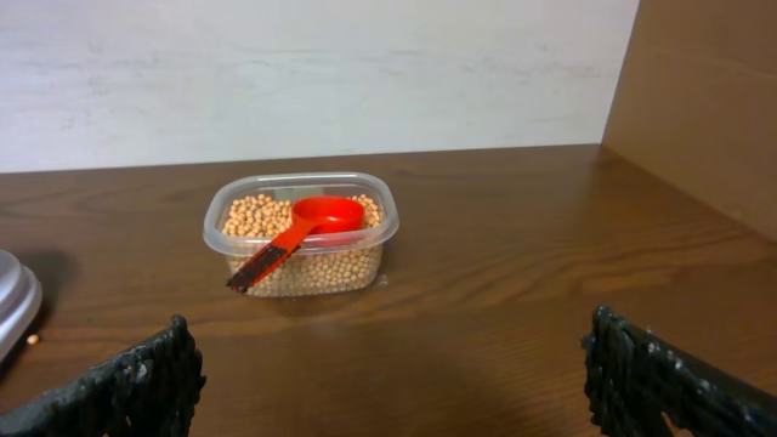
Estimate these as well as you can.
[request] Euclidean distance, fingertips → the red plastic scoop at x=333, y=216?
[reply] 10.7 inches.
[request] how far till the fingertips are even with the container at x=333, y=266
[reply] 8.1 inches.
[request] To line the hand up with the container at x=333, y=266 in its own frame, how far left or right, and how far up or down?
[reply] Left 1.7 inches, then down 3.9 inches.
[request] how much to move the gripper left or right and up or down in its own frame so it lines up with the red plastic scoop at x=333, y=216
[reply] Left 1.9 inches, then down 3.1 inches.
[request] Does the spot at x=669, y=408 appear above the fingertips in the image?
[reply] No.
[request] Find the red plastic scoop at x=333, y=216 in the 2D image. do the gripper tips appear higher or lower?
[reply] Lower.
